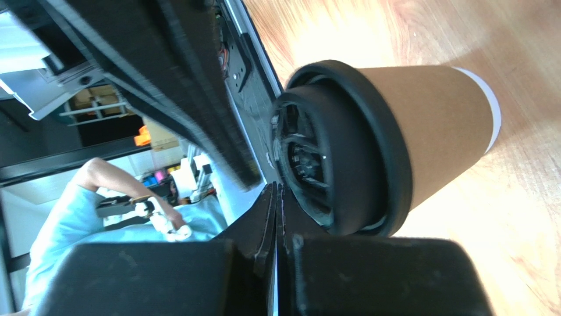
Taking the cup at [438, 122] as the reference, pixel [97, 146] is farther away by 152.6 inches.
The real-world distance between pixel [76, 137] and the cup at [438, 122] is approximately 196.4 inches.
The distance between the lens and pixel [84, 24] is 3.2 inches.
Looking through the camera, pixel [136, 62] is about 3.6 inches away.
